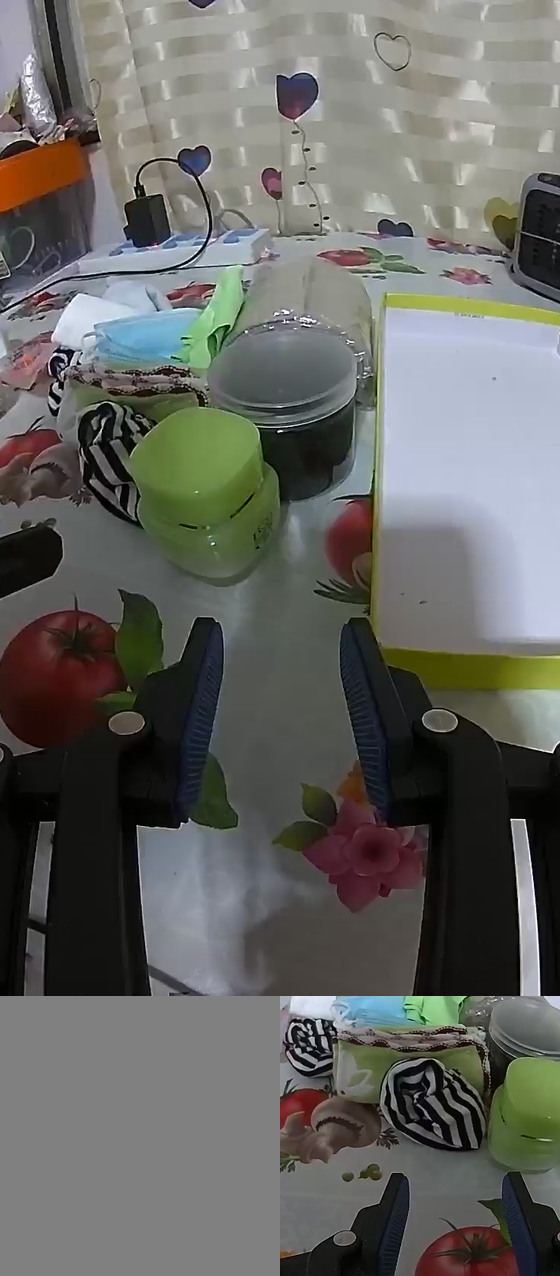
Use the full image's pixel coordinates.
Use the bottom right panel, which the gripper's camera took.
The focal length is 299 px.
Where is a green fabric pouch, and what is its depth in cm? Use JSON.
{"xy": [377, 1066], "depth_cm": 20.0}
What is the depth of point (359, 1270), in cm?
6.8
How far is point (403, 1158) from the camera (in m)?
0.192
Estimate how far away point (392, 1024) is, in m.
0.228
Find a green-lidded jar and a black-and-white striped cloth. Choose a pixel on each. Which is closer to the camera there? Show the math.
Green-lidded jar: pixel (534, 1114), depth ≈ 14.8 cm
Black-and-white striped cloth: pixel (432, 1107), depth ≈ 17.4 cm
Depths: 14.8 < 17.4
Answer: green-lidded jar
